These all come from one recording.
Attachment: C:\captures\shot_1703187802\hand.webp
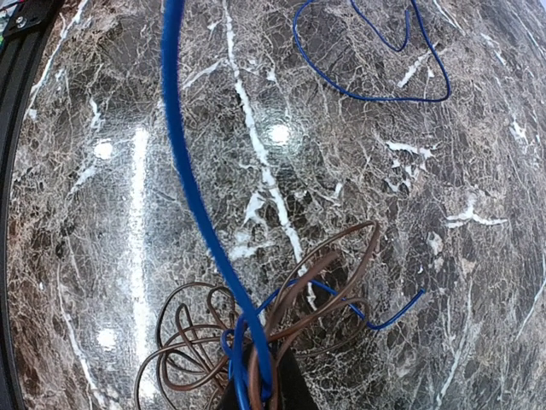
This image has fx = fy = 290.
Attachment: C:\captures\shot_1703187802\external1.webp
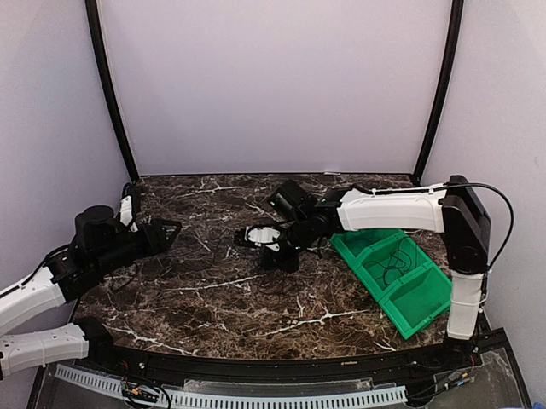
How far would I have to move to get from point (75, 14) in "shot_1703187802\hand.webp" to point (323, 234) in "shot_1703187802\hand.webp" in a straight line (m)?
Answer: ~0.312 m
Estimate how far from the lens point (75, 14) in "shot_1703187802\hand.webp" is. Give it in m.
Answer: ~0.209 m
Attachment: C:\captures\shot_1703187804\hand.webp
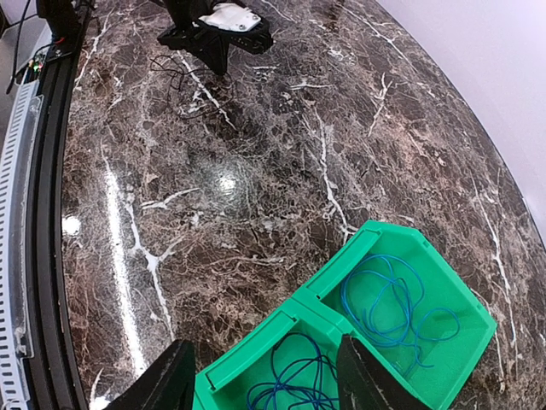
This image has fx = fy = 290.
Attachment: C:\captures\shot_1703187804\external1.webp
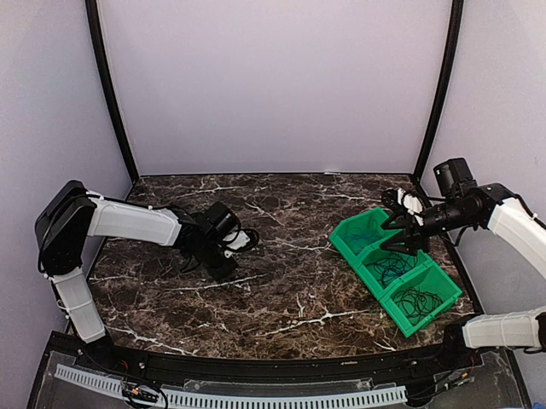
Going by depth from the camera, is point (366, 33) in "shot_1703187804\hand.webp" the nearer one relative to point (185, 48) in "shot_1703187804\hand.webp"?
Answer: no
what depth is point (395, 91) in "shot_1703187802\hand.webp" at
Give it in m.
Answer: ~0.201 m
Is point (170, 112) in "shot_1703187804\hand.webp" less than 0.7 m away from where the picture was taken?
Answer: yes
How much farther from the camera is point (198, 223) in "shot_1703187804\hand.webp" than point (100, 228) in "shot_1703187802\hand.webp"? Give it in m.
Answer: 0.139 m
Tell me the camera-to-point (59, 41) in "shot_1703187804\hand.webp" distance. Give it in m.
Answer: ~0.427 m
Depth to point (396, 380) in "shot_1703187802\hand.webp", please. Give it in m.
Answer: ~0.165 m
